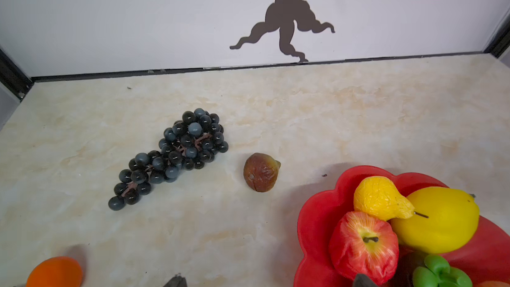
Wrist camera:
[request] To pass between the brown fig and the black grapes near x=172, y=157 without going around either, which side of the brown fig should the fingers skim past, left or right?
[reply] Left.
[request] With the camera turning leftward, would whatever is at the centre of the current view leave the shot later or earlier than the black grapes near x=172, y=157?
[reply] Earlier.
